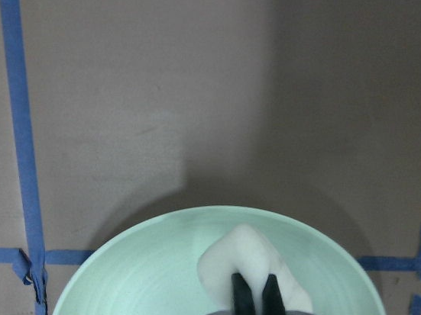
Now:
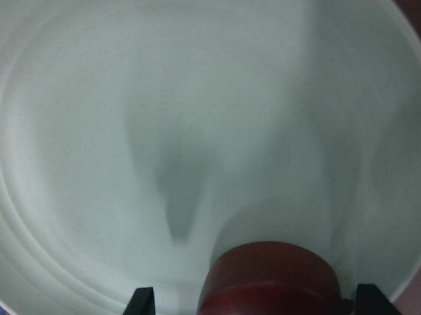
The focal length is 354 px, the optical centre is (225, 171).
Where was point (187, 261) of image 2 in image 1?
out of view
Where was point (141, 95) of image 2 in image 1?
[198, 286]
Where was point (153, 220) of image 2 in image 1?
out of view
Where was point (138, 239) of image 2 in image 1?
out of view
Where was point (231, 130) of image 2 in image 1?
hidden
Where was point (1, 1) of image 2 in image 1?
[126, 244]
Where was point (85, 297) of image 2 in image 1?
out of view
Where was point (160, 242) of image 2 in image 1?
out of view
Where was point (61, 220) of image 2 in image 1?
out of view
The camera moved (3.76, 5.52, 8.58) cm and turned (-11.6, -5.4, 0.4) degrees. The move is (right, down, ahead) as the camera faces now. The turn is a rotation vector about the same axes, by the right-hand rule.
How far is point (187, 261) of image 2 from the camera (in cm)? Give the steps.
In image 1: out of view, so can't triangulate
Depth ≈ 17.1 cm
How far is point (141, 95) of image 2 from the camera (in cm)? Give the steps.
In image 1: (198, 286)
Lens distortion: small
Without the rotation = (198, 286) rotated by (11.6, 5.4, -0.4) degrees = (232, 211)
Parallax in y = 211 - 95 = 116 px
Pixels from centre = 211 - 171 = 40 px
Depth = (focal length × move down - pixels from centre × move ahead) / parallax = (354 × 5.52 - 40 × 8.58) / 116 = (1954.08 - 343.2) / 116 = 1610.88 / 116 = 13.9 cm
